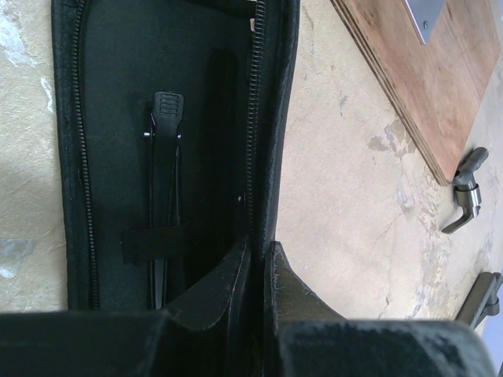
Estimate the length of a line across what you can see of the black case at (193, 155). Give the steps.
True span ≈ 9.7 cm
Endpoints: (60, 155), (280, 155)
Apparent span = 280 − 60 = 220 px
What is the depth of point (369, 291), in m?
0.343
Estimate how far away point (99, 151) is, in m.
0.159
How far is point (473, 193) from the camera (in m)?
0.435
